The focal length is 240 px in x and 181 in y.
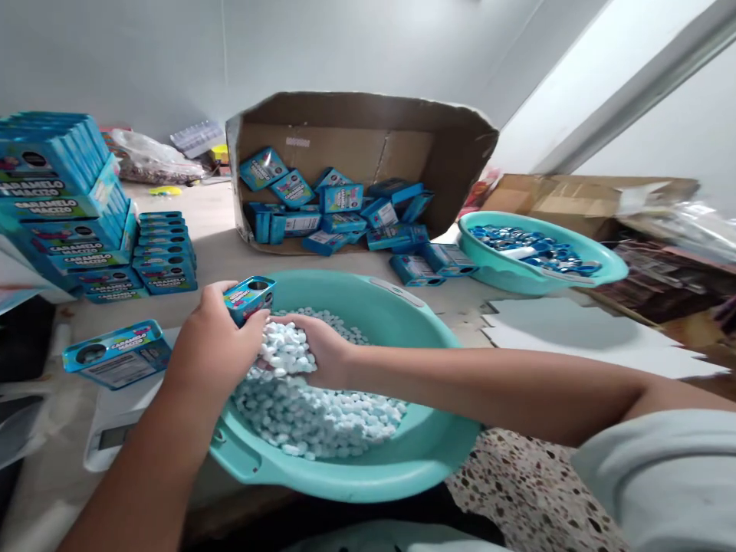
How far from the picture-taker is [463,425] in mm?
266

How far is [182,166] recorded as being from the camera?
0.620 meters

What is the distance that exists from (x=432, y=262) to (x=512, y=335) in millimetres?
222

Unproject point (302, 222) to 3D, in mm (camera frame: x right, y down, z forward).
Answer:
(-152, -168, 559)

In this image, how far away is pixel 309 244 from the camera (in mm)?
556

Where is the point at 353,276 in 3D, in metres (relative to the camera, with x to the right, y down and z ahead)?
(-0.026, 0.001, 0.400)

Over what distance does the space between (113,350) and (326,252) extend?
444 mm

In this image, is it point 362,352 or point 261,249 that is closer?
point 362,352

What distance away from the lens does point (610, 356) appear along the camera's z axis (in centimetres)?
55.4

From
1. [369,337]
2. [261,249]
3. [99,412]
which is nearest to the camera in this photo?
[99,412]

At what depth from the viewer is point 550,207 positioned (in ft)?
4.523

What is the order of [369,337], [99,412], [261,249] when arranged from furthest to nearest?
[261,249], [369,337], [99,412]

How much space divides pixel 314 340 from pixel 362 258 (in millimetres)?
389

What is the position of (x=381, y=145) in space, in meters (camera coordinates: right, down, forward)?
(0.023, -0.408, 0.624)

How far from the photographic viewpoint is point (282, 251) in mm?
546

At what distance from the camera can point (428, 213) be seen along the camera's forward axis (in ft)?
2.442

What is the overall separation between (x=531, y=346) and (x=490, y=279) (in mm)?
203

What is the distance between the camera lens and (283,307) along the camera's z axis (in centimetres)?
40.9

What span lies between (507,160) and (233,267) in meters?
1.790

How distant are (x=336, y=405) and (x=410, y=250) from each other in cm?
49.4

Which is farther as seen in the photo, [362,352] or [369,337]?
[369,337]

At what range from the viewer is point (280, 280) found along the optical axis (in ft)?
1.271
